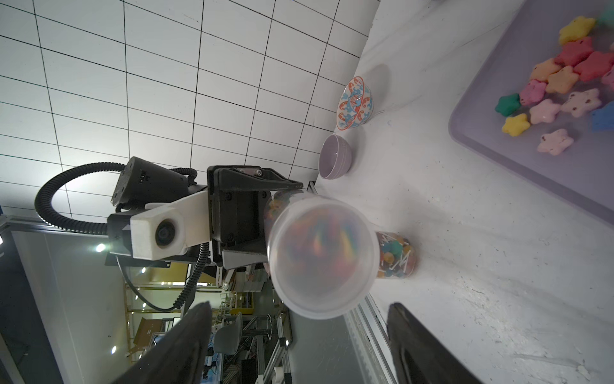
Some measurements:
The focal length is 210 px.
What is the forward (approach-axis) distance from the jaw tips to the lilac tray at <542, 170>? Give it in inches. 6.0 in
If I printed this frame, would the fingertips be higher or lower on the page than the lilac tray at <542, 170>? lower
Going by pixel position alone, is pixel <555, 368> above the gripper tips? no
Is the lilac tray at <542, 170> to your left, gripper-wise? no
